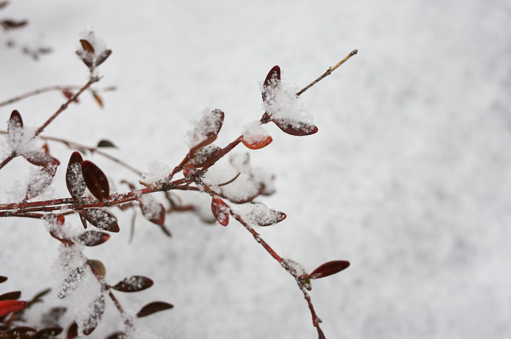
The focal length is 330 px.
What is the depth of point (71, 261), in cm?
13.4
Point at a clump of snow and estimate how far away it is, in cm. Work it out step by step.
Position in the image: (286, 104)
Edges: (262, 82), (310, 130)
Size in the image = sqrt((310 - 262)^2 + (130 - 82)^2) = 68 px
Physical size ≈ 2.3 cm
Distance = focal length * physical size / size in the image = 330 * 2.3 / 68 = 11.2 cm
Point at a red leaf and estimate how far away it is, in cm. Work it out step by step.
Position in the image: (75, 176)
Edges: (74, 151), (75, 202)
Size in the image = sqrt((75 - 74)^2 + (202 - 151)^2) = 51 px
Physical size ≈ 1.8 cm
Distance = focal length * physical size / size in the image = 330 * 1.8 / 51 = 11.6 cm
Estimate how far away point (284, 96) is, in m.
0.11
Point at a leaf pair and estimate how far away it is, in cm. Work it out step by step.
Position in the image: (281, 123)
Edges: (266, 76), (297, 135)
Size in the image = sqrt((297 - 266)^2 + (135 - 76)^2) = 67 px
Physical size ≈ 2.2 cm
Distance = focal length * physical size / size in the image = 330 * 2.2 / 67 = 10.8 cm
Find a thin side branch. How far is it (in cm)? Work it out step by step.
Position in the image: (328, 71)
Edges: (297, 95), (357, 49)
Size in the image = sqrt((357 - 297)^2 + (95 - 49)^2) = 76 px
Physical size ≈ 2.5 cm
Distance = focal length * physical size / size in the image = 330 * 2.5 / 76 = 10.9 cm
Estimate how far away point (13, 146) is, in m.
0.13
